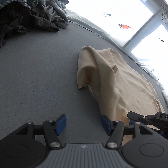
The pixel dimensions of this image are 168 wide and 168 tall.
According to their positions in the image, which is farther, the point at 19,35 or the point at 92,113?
the point at 19,35

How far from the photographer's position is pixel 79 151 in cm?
5.0

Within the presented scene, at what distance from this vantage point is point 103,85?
171 mm

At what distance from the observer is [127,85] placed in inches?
12.90

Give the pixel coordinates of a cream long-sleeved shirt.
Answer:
(126, 82)

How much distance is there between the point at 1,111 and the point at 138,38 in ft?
2.336

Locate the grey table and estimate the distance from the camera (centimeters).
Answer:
(32, 80), 16.8 centimeters

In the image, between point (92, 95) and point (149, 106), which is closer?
point (92, 95)

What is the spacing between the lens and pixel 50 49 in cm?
24.6

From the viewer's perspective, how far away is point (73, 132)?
0.149 meters

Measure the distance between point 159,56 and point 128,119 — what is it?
67.9 centimetres

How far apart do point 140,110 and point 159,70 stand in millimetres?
627

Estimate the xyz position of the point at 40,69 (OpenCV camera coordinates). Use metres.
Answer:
(-0.094, -0.034, 0.192)

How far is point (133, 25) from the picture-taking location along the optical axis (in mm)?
455

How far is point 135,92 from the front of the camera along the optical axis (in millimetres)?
333

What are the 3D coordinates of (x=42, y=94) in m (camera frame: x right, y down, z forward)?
(-0.075, 0.017, 0.163)

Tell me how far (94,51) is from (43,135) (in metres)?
0.194

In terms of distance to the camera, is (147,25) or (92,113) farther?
(147,25)

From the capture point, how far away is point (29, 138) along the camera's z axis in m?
0.058
